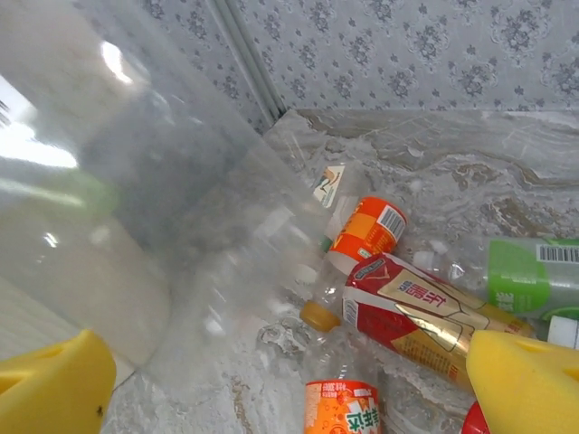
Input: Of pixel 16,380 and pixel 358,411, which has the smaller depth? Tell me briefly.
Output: Between pixel 358,411 and pixel 16,380, the nearer to the camera turns out to be pixel 16,380.
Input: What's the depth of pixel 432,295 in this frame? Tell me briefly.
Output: Pixel 432,295 has a depth from the camera of 10.9 in.
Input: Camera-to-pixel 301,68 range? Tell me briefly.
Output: The z-distance from the camera to pixel 301,68 is 27.2 in.
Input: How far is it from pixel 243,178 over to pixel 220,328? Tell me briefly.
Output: distance from pixel 243,178 to pixel 220,328 is roughly 11.9 in
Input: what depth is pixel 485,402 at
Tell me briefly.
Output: The estimated depth of pixel 485,402 from the camera is 3.4 in.
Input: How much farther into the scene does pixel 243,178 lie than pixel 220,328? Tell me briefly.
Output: Pixel 243,178 is farther from the camera than pixel 220,328 by 8.7 in.
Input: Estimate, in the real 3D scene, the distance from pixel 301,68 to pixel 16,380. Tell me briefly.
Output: The straight-line distance between pixel 301,68 and pixel 16,380 is 27.8 in.
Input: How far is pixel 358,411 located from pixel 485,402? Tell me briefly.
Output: Measured point to point, pixel 358,411 and pixel 485,402 are 7.7 in apart.
